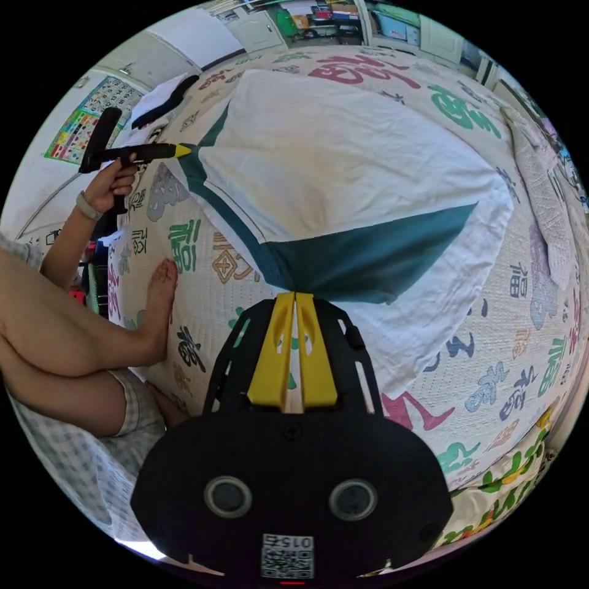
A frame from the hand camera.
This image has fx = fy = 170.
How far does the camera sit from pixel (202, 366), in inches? 8.5 in
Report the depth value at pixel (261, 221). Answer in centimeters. 17.2 cm
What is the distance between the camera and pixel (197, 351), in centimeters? 21.4 cm
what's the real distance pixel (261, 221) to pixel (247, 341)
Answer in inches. 5.4 in
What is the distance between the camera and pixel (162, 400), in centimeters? 26.6 cm
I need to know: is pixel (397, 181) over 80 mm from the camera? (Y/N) Y
